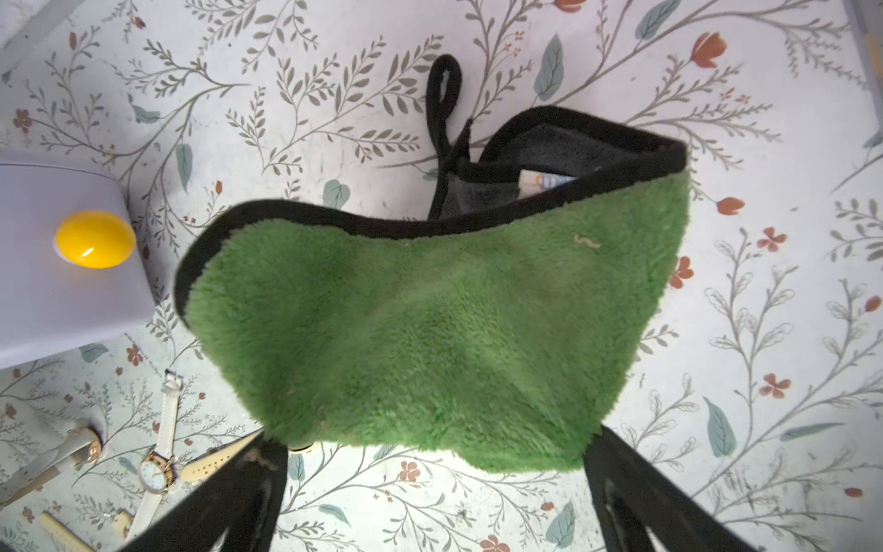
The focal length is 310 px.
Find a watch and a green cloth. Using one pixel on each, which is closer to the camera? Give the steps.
Watch: pixel (154, 468), depth ≈ 26.7 cm
Green cloth: pixel (483, 388), depth ≈ 8.9 cm
Compare the depths: 8.9 < 26.7
Closer to the camera: green cloth
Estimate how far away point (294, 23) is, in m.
0.194
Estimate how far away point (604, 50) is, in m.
0.164
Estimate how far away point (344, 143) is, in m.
0.198
